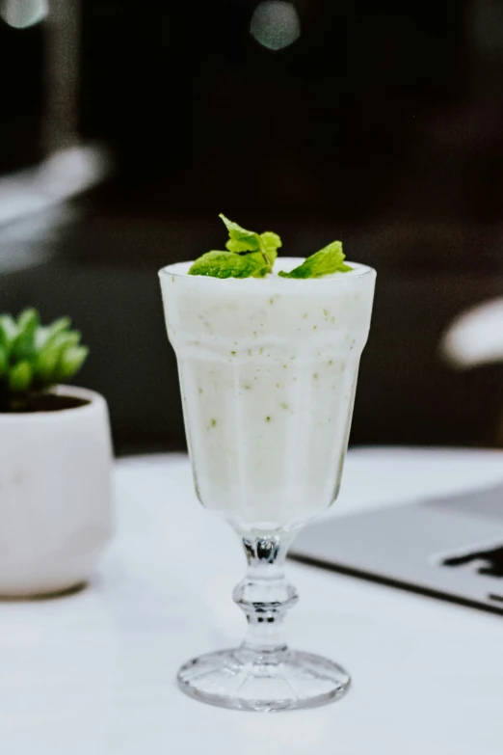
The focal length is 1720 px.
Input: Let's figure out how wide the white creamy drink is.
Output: ~2.6 inches
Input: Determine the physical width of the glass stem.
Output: ~1.0 inches
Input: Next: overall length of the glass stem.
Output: ~1.9 inches
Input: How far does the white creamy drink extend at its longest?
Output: ~4.0 inches
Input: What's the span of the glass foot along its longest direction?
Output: ~2.6 inches
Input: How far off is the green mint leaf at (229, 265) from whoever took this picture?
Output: ~25.0 inches
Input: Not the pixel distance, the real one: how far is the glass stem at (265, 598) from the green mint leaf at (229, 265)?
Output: ~5.1 inches
